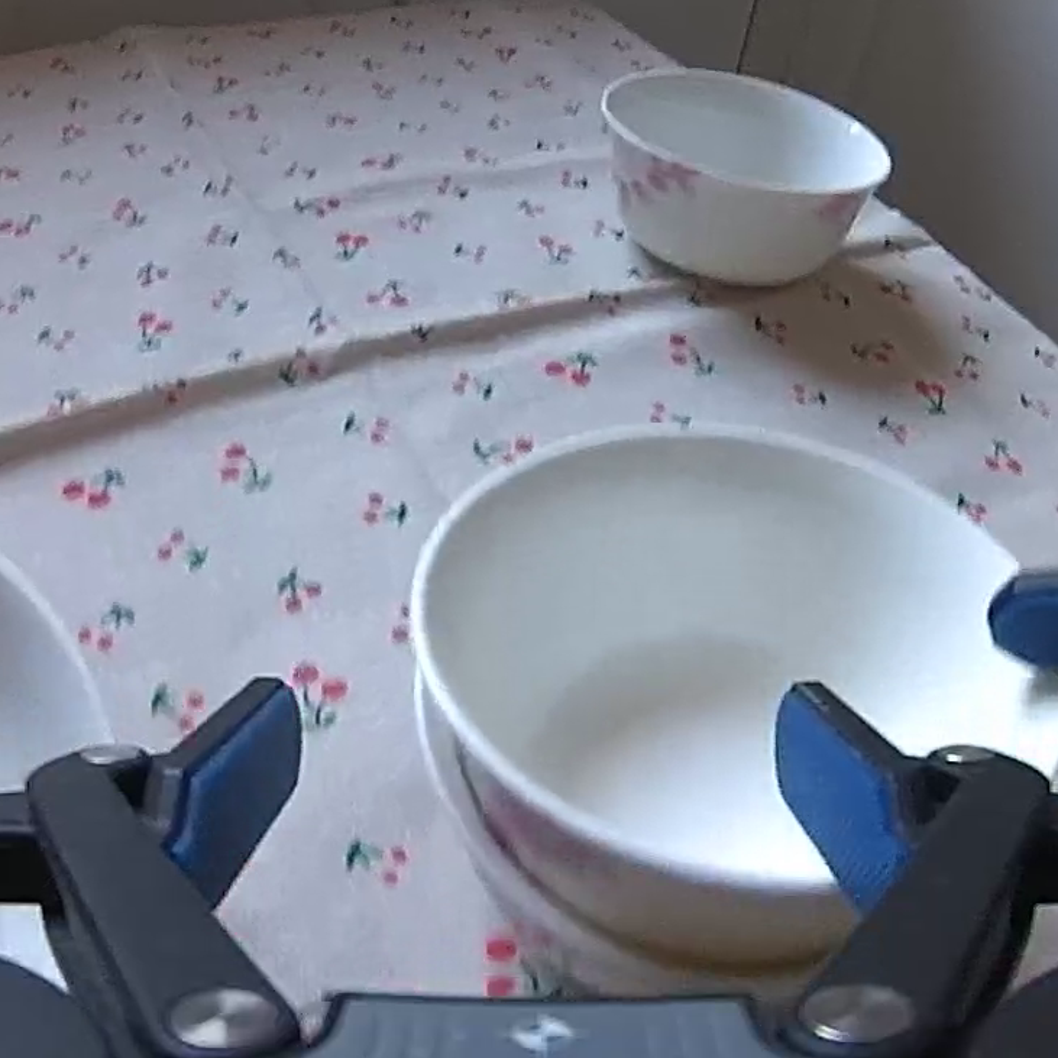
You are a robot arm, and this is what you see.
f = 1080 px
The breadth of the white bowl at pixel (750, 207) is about 90 millimetres.
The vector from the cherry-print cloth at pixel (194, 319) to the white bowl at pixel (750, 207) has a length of 187 millimetres.
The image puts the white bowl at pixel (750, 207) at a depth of 352 millimetres.
